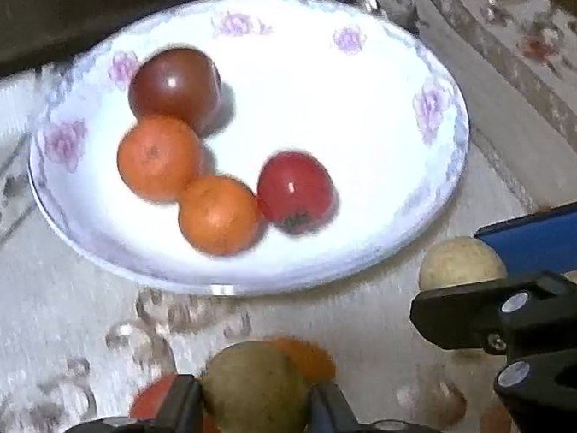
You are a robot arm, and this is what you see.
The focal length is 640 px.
* **the small red tomato at (294,186) width (real):** 28 millimeters.
* **closer to viewer the brown-green round fruit at (251,382) vs the white flowered plate:** The brown-green round fruit.
